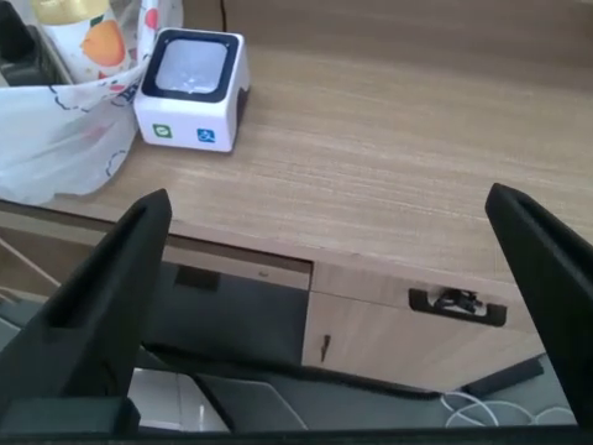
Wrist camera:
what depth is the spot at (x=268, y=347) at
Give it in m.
1.000

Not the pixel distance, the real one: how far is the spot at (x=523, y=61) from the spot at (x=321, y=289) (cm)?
40.8

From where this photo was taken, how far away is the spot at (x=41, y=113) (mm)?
331

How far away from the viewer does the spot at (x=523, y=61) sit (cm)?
53.5

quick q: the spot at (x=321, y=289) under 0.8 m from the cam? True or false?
true

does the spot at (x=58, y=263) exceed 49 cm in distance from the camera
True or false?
true

